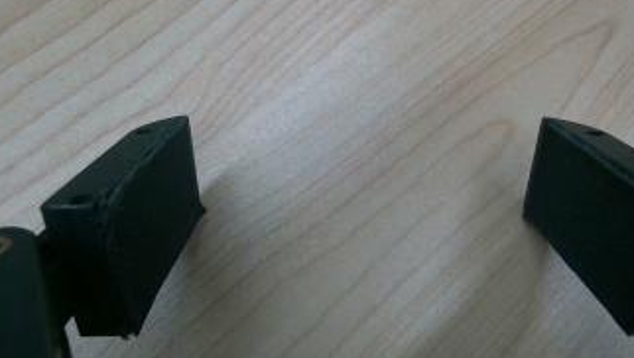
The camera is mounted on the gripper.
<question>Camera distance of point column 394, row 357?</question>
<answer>Looks like 3.7 inches.</answer>
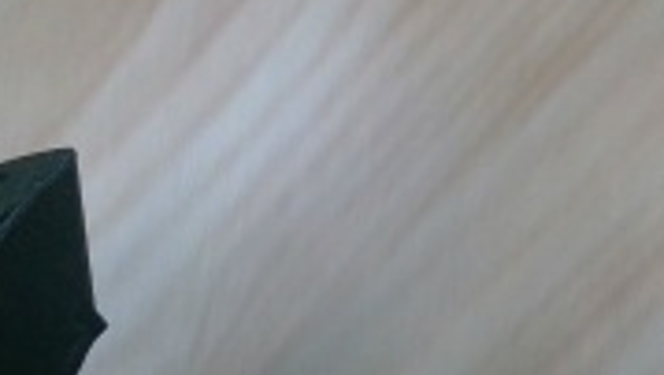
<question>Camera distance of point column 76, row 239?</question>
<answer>Looks like 3.7 inches.</answer>
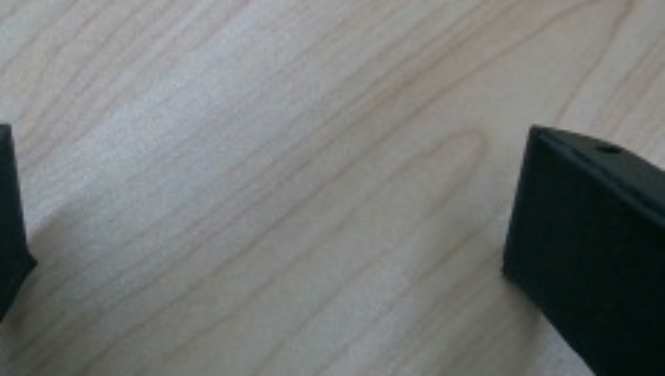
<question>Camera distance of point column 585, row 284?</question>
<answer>Looks like 3.3 inches.</answer>
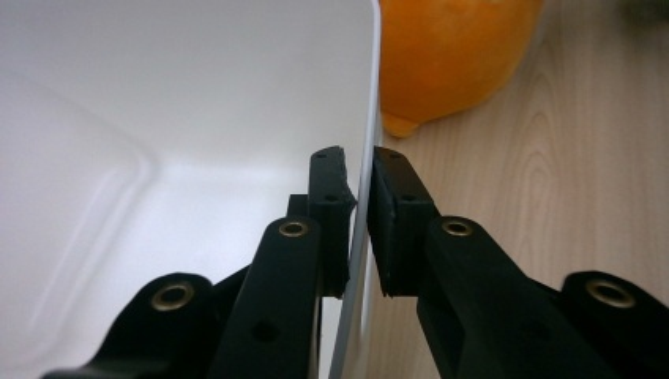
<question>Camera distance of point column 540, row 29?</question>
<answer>Looks like 11.7 inches.</answer>
